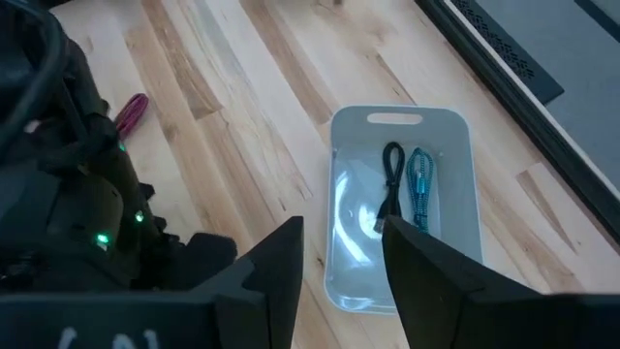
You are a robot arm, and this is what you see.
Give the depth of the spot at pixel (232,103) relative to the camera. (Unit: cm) Somewhere near 41.5 cm.
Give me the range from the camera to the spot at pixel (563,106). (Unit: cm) Approximately 135.4 cm.
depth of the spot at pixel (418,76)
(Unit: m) That's 0.423 m.
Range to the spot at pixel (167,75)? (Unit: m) Roughly 0.431 m.
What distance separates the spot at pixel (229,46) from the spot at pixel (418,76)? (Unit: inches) That's roughly 10.5 in.
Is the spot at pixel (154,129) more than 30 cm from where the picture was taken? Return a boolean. True
